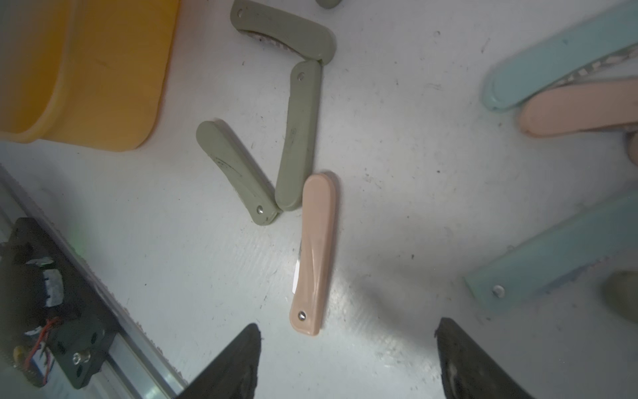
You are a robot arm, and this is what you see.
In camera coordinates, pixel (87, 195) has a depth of 229 millimeters.
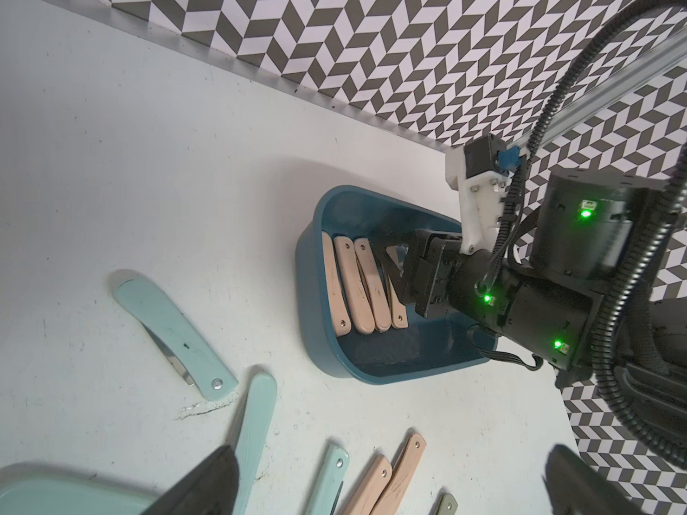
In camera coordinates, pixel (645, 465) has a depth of 508 millimeters.
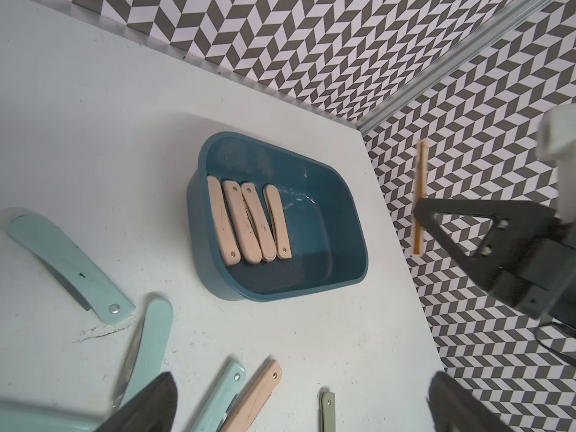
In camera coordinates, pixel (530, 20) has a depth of 523 millimeters.
